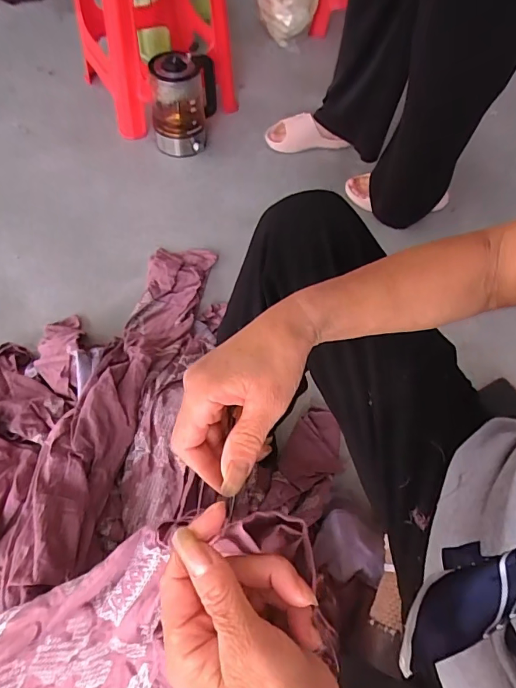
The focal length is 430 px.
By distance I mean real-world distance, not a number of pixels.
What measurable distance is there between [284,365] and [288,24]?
1.53 m

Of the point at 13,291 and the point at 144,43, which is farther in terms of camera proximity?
the point at 144,43

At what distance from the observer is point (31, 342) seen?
2.732ft

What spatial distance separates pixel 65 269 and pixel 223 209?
0.40m

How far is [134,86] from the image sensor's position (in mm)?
1012

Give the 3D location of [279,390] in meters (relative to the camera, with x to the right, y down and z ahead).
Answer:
(0.012, 0.027, 0.253)

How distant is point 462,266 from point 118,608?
1.325 ft

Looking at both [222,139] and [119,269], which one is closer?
[119,269]

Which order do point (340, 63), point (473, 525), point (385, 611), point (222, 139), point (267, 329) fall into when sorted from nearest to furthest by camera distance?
point (267, 329) < point (473, 525) < point (385, 611) < point (340, 63) < point (222, 139)

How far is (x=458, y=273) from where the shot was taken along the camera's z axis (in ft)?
1.09

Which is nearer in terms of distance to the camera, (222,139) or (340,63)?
(340,63)

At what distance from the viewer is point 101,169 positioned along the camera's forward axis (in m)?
1.04

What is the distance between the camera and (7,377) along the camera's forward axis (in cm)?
68.2

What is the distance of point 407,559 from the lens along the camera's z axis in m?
0.40

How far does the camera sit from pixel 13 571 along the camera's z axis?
474mm

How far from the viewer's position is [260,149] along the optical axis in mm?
1178

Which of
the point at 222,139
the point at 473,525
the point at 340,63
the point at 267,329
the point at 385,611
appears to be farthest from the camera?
the point at 222,139

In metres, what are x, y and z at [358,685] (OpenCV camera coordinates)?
(0.102, 0.349, 0.443)

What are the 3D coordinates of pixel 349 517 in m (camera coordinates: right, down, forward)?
(0.137, 0.261, 0.652)

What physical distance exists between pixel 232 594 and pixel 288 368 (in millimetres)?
120

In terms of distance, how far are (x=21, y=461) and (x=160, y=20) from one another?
47.77 inches

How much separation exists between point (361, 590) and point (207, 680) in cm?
47.2

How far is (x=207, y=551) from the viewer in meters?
0.22
